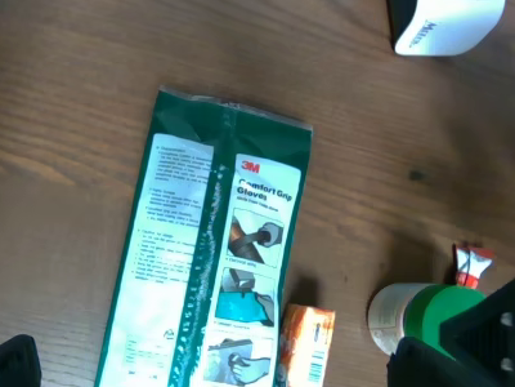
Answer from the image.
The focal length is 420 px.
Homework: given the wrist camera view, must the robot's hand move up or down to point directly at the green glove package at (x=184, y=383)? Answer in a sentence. The answer is down.
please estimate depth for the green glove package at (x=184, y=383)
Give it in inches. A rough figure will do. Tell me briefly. About 12 in from the camera.
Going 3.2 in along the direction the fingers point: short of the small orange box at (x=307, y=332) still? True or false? True
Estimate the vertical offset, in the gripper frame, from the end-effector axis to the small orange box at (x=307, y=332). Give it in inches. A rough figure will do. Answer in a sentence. The gripper should go 6 in down.
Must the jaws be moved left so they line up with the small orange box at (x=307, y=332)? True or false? False
